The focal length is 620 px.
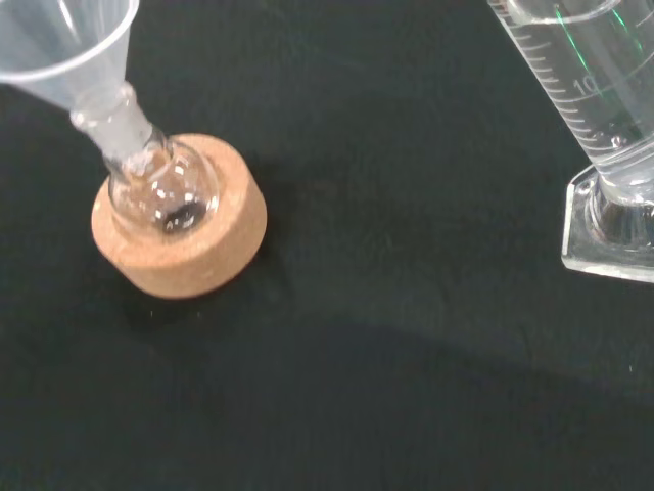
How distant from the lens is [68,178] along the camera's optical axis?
0.365 meters

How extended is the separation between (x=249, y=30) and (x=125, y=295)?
7.57 inches

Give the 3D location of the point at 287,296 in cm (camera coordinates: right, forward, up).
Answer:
(-2.0, 29.6, -2.4)

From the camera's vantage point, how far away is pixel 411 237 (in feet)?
0.979

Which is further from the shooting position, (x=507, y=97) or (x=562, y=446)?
(x=507, y=97)

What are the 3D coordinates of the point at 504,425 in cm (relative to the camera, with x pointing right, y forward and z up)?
(6.8, 24.7, -7.0)

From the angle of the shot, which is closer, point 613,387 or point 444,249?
point 613,387

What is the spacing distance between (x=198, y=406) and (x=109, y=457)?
0.043 meters

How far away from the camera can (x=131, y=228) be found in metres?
0.280

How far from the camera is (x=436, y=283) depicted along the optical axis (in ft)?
0.931

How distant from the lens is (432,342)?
27.0cm

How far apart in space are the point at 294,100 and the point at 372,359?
0.166 m

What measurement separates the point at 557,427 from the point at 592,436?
0.012 meters

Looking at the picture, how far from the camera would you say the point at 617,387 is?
0.805 ft

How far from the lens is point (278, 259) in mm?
307

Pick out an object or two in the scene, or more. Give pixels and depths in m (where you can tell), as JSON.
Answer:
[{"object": "flask", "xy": [164, 189], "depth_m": 0.269}, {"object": "cylinder", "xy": [598, 92]}, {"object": "ring", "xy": [199, 261]}]

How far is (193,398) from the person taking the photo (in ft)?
0.912
